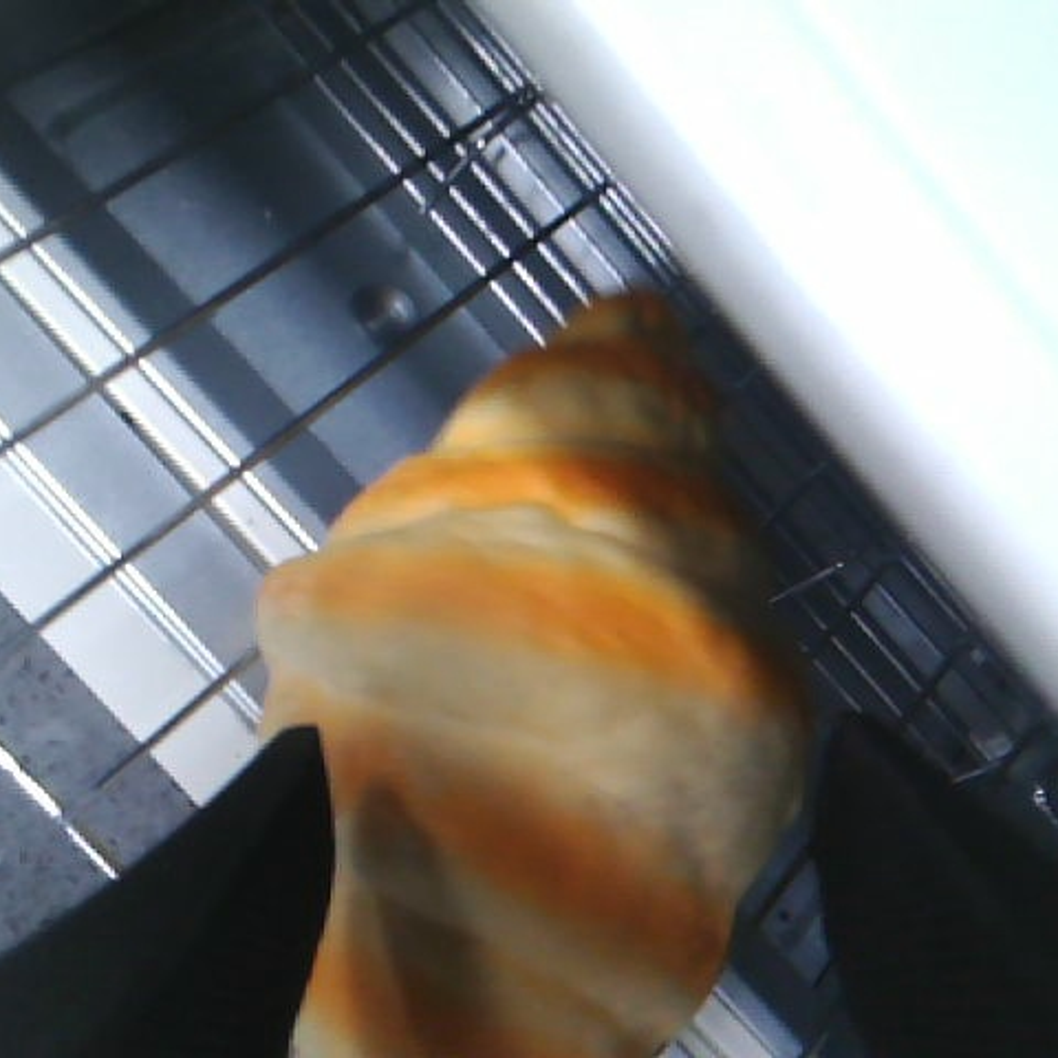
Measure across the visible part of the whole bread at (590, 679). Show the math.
Actual span ≈ 6.6 cm
Edges: (265, 714), (791, 659)
Span in pixels = √((791 − 265)² + (714 − 659)²) = 529 px
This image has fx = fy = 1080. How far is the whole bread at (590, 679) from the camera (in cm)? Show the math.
Depth = focal length × actual span / span in pixels = 1080 × 6.6 / 529 = 13.5 cm
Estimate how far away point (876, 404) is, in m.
0.069
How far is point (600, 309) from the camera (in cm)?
18.2
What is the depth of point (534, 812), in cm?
12.0
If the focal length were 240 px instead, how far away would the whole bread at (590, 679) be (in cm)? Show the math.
Depth = focal length × actual span / span in pixels = 240 × 6.6 / 529 = 3.0 cm
